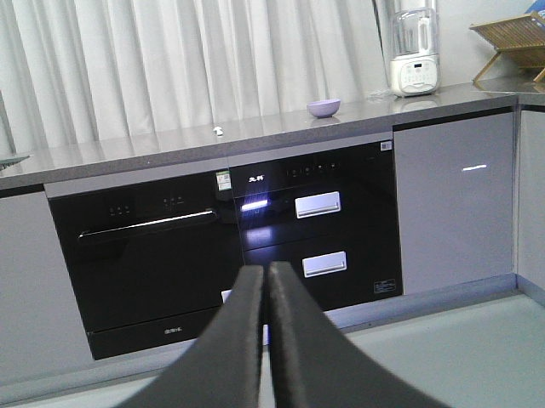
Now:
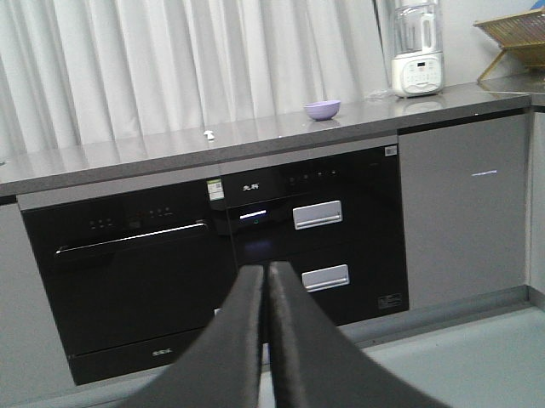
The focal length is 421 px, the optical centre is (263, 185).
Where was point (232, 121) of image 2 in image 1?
[239, 119]
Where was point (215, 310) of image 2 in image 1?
[223, 293]
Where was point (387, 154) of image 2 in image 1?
[382, 149]
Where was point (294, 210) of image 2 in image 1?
[296, 200]
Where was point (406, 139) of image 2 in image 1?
[401, 135]
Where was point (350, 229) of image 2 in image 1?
[347, 219]
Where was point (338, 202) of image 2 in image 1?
[337, 193]
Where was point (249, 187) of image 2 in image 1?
[255, 178]
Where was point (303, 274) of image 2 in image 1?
[304, 261]
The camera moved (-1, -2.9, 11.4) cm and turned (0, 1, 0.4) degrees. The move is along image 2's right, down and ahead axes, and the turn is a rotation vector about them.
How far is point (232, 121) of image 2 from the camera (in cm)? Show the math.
In image 1: (239, 119)
Lens distortion: small
With the camera's turn undone = (239, 119) rotated by (0, -1, -0.4) degrees = (231, 119)
Shift in y = 119 - 121 = -2 px, too small to triangulate
Estimated depth ~ 188.4 cm
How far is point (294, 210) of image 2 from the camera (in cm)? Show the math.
In image 1: (296, 200)
Lens distortion: small
With the camera's turn undone = (296, 200) rotated by (0, -1, -0.4) degrees = (289, 200)
Shift in y = 200 - 210 = -10 px
Pixels from centre = 200 - 185 = 15 px
Depth = (focal length * move down - pixels from centre * move ahead) / shift = (421 * (-2.9) - 15 * 11.4) / (-10) = (-1220.9 - 171) / (-10) = -1391.9 / (-10) = 139.2 cm
